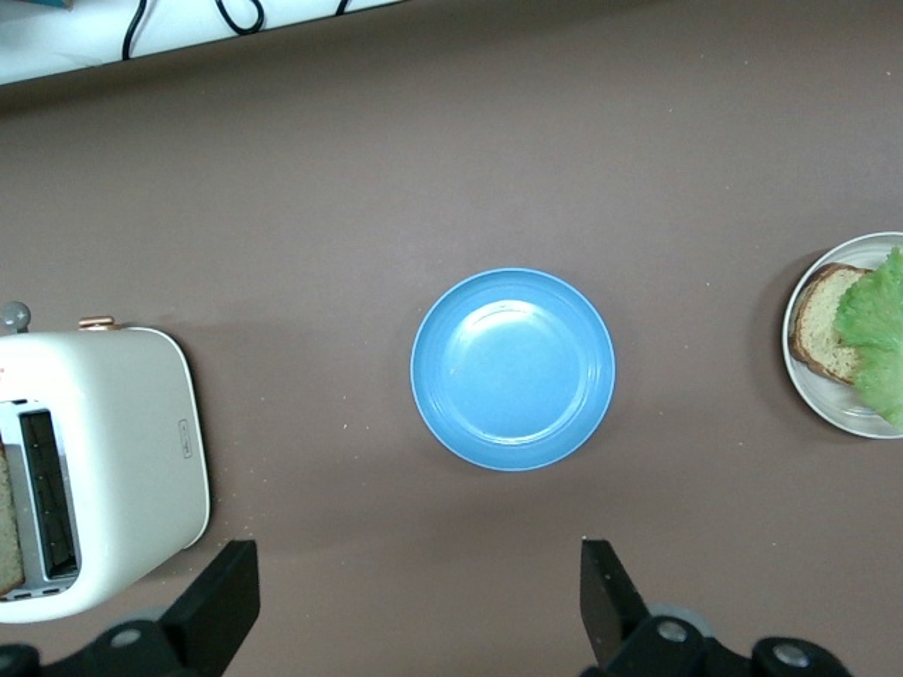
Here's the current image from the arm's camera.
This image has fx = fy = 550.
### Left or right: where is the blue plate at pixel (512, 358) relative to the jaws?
Right.

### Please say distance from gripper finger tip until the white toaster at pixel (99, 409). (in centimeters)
36.9 centimeters.

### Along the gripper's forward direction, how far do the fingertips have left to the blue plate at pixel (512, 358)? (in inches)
15.2 inches.

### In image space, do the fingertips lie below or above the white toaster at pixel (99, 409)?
Below.

